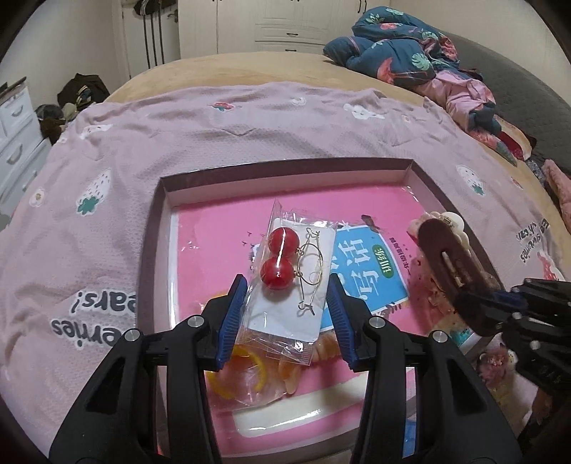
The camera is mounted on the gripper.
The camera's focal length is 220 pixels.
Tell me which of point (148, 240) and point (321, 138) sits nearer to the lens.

Point (148, 240)

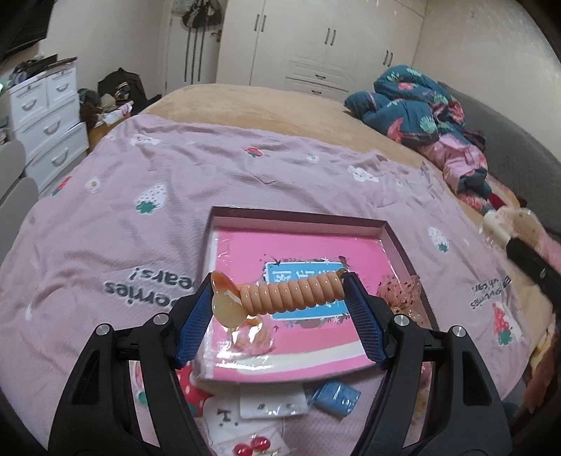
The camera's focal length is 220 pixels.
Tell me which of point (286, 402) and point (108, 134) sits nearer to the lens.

Point (286, 402)

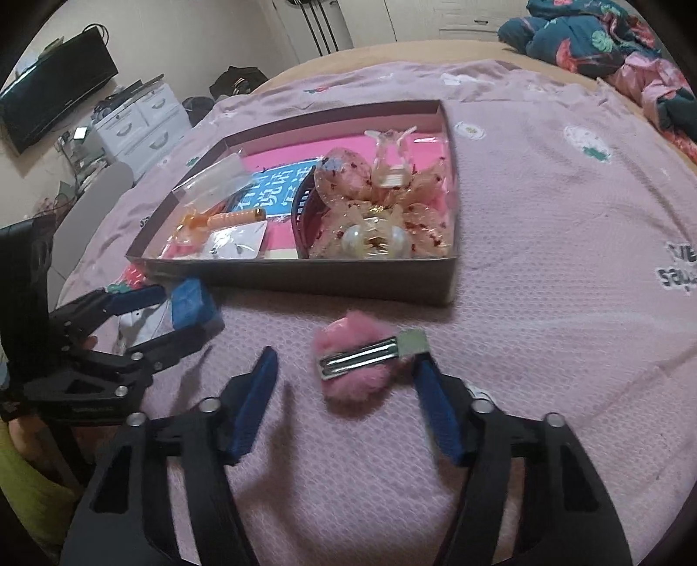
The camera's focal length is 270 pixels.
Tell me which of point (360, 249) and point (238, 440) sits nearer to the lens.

Point (238, 440)

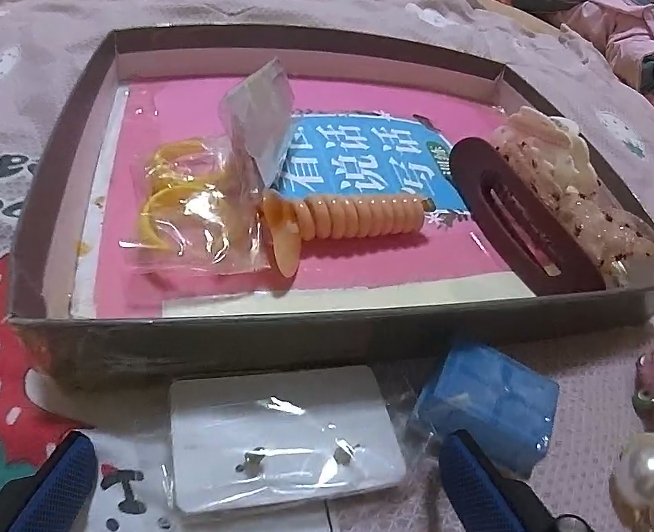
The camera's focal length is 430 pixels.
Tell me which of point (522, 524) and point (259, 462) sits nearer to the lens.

Point (522, 524)

